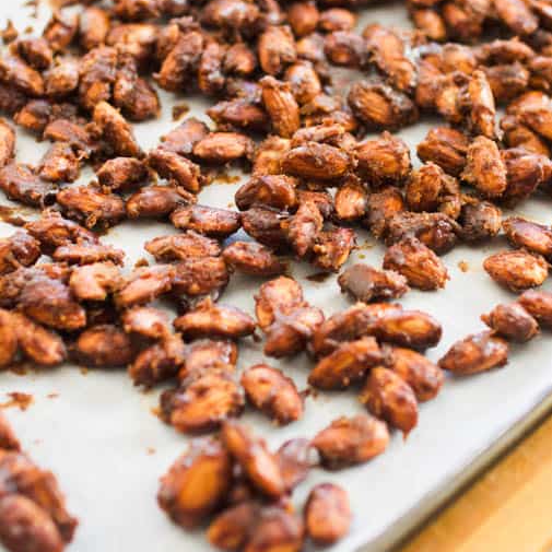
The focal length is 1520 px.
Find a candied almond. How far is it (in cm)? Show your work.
Location: (196, 483)
Edges: (174, 521), (220, 441)
Span in the image = √((220 - 174)² + (521 - 441)²) = 92 px
Real span ≈ 2.3 cm
Distance = focal length · real span / span in the image = 1520 · 2.3 / 92 = 38.0 cm
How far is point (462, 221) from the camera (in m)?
0.460
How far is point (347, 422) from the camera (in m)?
0.394
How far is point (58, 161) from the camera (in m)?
0.473
